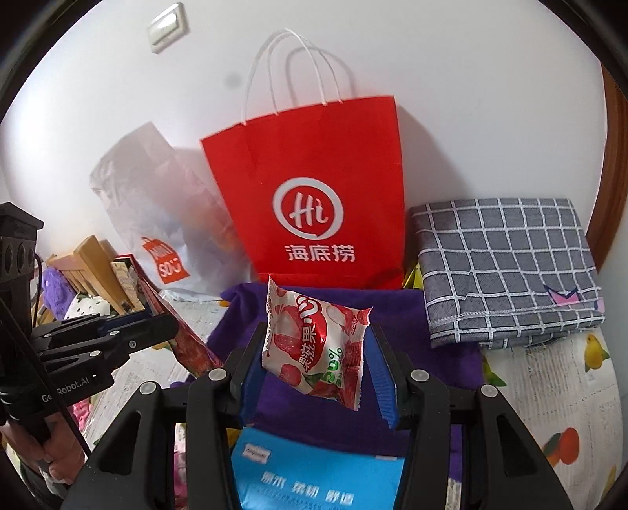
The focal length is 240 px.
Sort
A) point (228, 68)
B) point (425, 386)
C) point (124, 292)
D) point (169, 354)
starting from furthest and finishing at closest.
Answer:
point (124, 292) > point (169, 354) > point (228, 68) > point (425, 386)

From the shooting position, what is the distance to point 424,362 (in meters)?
0.250

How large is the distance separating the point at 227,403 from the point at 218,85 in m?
0.413

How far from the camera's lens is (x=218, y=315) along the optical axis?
15.20 inches

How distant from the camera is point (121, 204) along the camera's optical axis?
0.833 feet

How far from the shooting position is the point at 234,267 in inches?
15.09

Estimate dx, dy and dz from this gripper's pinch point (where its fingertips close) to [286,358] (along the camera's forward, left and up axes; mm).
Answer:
(-26, 16, -5)

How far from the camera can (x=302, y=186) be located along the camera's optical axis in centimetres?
25.6

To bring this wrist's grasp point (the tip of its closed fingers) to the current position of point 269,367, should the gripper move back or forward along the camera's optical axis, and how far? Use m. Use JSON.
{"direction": "back", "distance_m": 0.033}

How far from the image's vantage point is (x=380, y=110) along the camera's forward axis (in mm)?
187

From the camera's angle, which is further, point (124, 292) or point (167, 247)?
point (124, 292)

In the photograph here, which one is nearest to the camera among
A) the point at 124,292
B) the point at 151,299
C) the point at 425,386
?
the point at 425,386

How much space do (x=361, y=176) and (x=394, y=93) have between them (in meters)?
0.156

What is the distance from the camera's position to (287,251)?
33.0 cm

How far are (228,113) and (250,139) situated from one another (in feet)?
0.499

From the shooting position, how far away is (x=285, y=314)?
0.115 meters

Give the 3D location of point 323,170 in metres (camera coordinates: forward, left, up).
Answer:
(0.240, -0.005, 0.101)

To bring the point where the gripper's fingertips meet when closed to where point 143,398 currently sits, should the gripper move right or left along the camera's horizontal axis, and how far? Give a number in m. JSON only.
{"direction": "left", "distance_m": 0.058}

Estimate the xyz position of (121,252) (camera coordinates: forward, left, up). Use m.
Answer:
(0.655, 0.708, 0.050)

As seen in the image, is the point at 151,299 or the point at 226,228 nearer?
the point at 151,299

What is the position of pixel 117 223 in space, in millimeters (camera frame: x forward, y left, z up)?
(298, 339, 73)

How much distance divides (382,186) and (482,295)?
17.8cm

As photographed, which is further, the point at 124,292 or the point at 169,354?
the point at 124,292

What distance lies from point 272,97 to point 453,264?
34.8 cm

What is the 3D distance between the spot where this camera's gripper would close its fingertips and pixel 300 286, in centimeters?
23.9

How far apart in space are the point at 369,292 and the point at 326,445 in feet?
0.670

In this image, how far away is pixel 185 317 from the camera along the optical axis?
40.0cm
